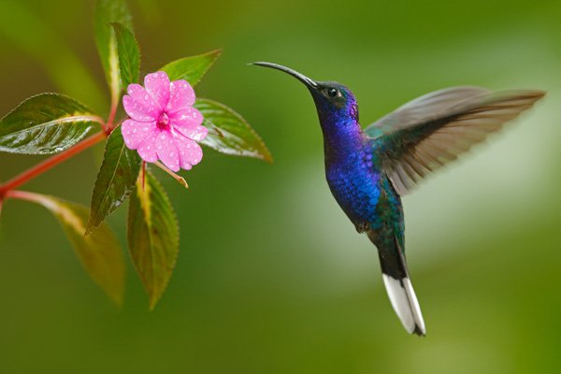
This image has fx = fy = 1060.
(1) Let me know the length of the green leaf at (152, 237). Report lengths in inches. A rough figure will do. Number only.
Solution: 2
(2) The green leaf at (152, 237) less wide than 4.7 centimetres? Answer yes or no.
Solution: yes
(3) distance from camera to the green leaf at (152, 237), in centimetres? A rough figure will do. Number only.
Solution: 45
